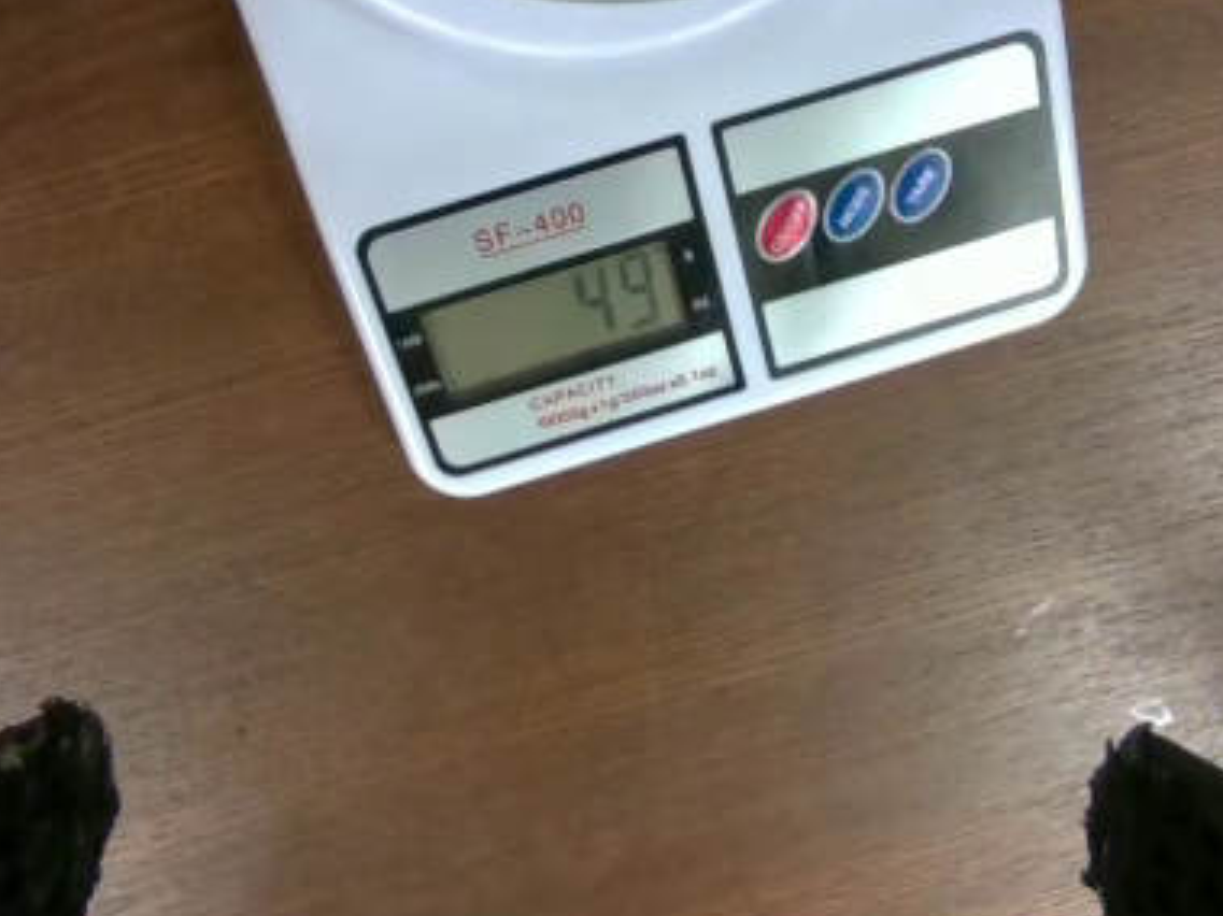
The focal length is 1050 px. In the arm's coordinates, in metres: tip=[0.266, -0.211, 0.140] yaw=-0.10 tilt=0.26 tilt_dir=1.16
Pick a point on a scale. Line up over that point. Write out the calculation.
Scale: pixel (688, 172)
Where the gripper would land: (567, 440)
Gap right in the picture ≈ 0.024 m
Gap up in the picture ≈ 0.056 m
Picture right, in the arm's axes = (cos(yaw), sin(yaw)) = (cos(-0.10), sin(-0.10)) = (0.995, -0.100)
Picture up, in the arm's axes = (-sin(yaw), cos(yaw)) = (0.100, 0.995)
Move = gap right × picture right + gap up × picture up = 0.024 × (0.995, -0.100) + 0.056 × (0.100, 0.995) = (0.029, 0.053) m
Target = tip + move = (0.266, -0.211) + (0.029, 0.053) = (0.295, -0.158) m
Length of the move = √(0.029² + 0.053²) = 0.060 m
Already lined up (within 0.02 m)? 0.060 ≥ 0.02, so no
